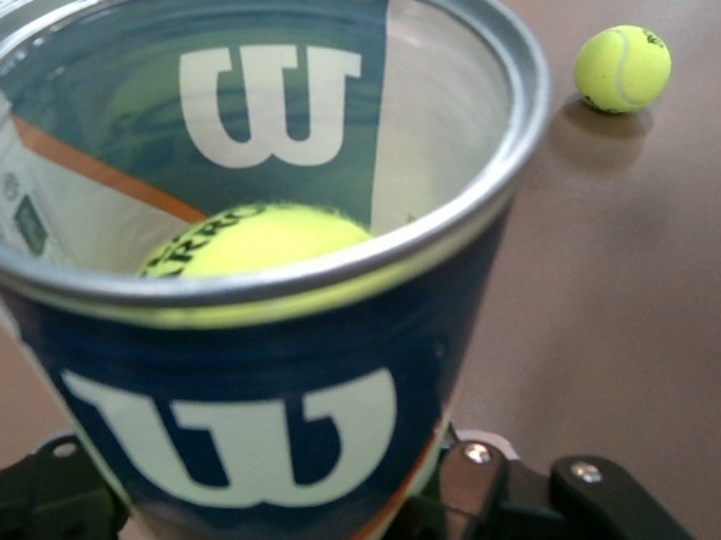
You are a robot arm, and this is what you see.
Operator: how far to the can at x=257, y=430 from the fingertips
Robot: Looks like 9.9 centimetres.
